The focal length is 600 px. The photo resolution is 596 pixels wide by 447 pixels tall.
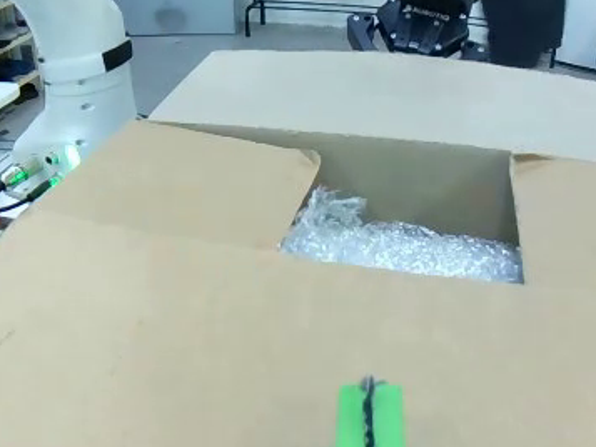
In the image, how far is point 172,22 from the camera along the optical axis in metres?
3.98

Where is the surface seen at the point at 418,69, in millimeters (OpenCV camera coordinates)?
(88, -116, 428)

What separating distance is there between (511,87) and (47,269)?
0.33 meters

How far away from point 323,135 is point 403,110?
0.191 ft

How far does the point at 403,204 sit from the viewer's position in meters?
0.36

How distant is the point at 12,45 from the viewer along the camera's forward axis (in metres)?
2.92

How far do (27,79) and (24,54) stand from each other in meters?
0.26

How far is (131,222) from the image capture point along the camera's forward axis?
0.27 metres

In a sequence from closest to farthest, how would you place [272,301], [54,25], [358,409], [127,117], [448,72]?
1. [358,409]
2. [272,301]
3. [448,72]
4. [54,25]
5. [127,117]

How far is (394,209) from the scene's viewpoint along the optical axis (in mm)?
361

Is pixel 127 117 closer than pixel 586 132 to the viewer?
No

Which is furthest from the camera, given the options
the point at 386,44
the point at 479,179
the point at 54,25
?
the point at 54,25

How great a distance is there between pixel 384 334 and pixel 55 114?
60.5cm

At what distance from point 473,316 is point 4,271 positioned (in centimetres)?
18.6

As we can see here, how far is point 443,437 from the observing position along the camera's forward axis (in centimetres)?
15.9

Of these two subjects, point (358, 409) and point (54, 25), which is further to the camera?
point (54, 25)

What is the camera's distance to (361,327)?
0.656ft

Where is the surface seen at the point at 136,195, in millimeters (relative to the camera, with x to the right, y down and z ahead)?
(-79, -14, 284)

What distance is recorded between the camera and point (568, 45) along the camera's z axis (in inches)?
135.95

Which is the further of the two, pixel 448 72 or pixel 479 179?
pixel 448 72

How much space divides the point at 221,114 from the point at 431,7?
0.24 meters

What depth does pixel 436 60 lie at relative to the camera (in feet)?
1.46

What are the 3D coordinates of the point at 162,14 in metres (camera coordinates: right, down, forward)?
(-0.961, -1.475, 3.955)
